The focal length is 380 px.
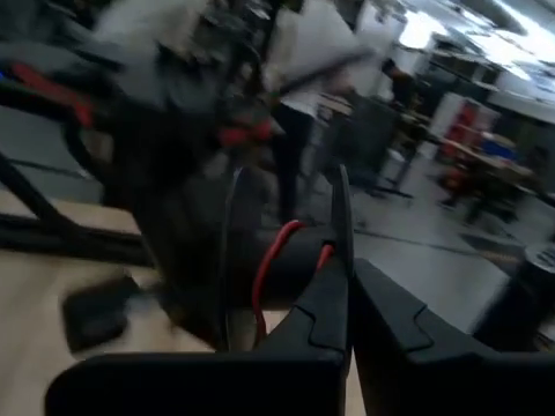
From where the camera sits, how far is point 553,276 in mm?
807

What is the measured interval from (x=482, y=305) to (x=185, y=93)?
309.4cm

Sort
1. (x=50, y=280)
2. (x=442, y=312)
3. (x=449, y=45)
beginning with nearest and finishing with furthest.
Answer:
(x=50, y=280) → (x=442, y=312) → (x=449, y=45)

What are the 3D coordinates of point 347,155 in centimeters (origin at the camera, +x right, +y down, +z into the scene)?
(59.8, -44.5, 315.0)

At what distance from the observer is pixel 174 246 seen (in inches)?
10.21

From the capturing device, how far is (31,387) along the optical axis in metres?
0.42

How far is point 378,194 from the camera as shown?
425.5cm

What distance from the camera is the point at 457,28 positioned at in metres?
4.79

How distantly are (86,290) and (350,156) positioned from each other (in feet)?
10.00

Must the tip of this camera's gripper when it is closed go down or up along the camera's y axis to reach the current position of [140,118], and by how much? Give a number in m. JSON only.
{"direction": "up", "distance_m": 0.077}

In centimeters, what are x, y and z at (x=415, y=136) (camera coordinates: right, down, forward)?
(155.5, -79.9, 409.9)

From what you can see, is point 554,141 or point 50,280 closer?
point 50,280

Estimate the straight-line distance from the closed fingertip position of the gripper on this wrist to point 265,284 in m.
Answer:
0.03

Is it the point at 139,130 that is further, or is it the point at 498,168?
the point at 498,168

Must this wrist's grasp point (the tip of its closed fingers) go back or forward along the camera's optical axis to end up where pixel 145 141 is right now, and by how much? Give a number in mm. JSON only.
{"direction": "forward", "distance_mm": 151}

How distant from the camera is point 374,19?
4928 mm

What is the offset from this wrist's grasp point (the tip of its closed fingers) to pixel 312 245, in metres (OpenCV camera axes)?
(-0.009, -0.007, 0.016)

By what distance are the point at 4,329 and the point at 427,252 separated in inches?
131.98

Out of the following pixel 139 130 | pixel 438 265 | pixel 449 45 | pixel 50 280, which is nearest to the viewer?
pixel 139 130

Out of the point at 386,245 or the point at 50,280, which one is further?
the point at 386,245

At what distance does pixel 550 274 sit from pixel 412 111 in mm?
3519

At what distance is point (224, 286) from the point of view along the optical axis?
11.8cm

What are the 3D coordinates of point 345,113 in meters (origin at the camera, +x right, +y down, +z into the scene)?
(0.480, -0.662, 2.613)

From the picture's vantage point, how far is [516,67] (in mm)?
4633

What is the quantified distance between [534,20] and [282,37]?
4.61m

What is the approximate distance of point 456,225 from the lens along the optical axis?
4.41m

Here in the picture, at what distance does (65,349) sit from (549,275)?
37.31 inches
